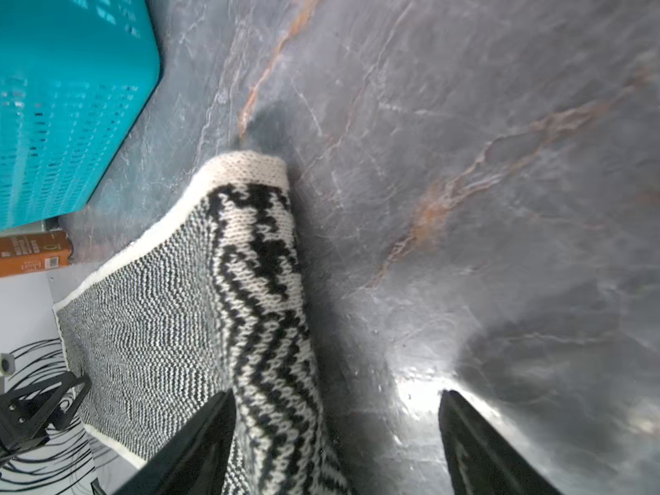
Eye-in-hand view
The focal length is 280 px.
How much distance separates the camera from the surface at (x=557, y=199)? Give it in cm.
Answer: It's about 7.8 centimetres away.
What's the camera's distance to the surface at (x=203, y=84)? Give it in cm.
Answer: The surface at (x=203, y=84) sits about 17.4 centimetres away.
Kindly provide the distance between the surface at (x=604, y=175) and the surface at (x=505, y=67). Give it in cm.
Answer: 4.0 centimetres or so.
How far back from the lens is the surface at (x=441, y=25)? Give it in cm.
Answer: Maybe 9.0 centimetres.
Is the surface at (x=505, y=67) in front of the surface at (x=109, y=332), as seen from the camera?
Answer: Yep
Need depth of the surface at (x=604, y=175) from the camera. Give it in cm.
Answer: Somewhere near 7.1 centimetres.
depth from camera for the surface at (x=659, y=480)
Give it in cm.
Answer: It's roughly 7.3 centimetres from the lens.
